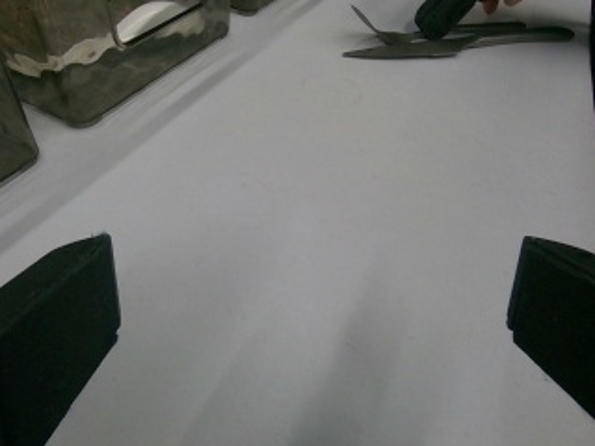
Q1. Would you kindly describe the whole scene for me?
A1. A pale, smooth surface fills most of the view, with dark gripper fingers at the left and right edges. Smoky, see-through containers stand at the top left, one with something pale and shiny inside. At the top right are some metal utensils, a dark object touching or just above them, and part of a person's fingers.

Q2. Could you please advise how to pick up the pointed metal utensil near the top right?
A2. Gently, by its handle end.

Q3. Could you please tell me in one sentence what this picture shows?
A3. It shows a gripper's view of a whitish surface with translucent containers at the upper left and metal utensils at the upper right, where a person's fingers are partly visible.

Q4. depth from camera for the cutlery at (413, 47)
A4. The camera sees the cutlery at (413, 47) at a depth of 12.5 inches.

